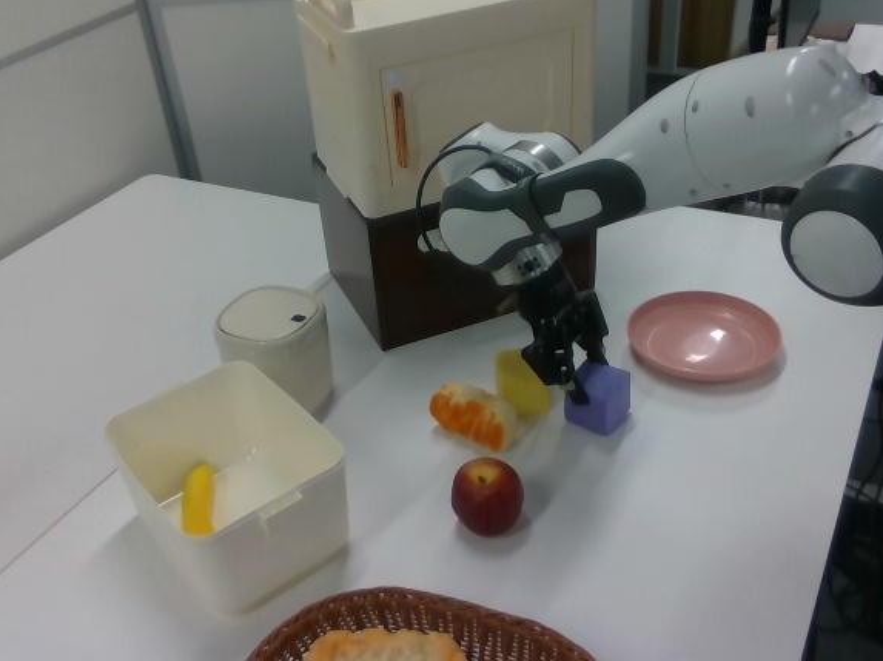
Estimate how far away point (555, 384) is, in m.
1.110
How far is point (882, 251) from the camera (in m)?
0.628
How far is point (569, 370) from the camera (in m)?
1.116
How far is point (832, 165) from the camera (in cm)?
67.6
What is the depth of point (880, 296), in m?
0.653
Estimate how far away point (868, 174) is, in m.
0.642
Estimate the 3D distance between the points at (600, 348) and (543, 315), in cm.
10.8
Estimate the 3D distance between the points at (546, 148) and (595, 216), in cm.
16.6
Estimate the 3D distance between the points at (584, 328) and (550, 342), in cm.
5.6
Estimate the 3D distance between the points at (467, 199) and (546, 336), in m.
0.244
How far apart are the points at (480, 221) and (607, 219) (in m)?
0.142
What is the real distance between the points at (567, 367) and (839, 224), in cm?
50.7
